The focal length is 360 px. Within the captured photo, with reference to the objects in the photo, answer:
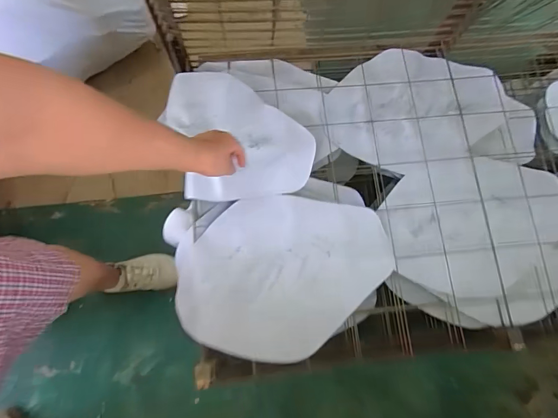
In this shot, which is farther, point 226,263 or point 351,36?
point 351,36

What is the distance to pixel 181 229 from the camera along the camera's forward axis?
0.726 metres

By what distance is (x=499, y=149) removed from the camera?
79.5 centimetres

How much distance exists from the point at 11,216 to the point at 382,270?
3.347 feet

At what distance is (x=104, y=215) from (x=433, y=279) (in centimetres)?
87.9

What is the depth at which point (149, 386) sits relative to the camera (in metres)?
0.904

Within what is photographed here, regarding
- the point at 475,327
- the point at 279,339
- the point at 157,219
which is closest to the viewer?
the point at 279,339

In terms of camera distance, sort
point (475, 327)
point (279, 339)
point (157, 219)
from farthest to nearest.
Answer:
point (157, 219) → point (475, 327) → point (279, 339)

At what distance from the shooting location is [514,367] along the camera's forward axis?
0.941m

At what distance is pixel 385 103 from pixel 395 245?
12.92 inches

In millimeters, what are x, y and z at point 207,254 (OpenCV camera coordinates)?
(-139, 90, 696)

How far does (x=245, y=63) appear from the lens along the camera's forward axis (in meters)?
0.830

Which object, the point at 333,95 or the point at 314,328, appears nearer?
the point at 314,328

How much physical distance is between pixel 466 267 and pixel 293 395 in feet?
1.754

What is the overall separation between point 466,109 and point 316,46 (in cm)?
36.7

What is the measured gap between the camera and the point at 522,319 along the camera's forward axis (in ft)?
2.349

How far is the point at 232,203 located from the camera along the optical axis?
27.79 inches

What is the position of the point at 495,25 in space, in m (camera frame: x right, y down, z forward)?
(0.467, -0.395, 0.765)

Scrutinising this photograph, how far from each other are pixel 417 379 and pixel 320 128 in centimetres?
66.9

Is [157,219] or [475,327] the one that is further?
[157,219]

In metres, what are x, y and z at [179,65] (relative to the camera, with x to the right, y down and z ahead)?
(-0.228, -0.328, 0.812)

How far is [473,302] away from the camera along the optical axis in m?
0.714

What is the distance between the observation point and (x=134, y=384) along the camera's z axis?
0.905 metres
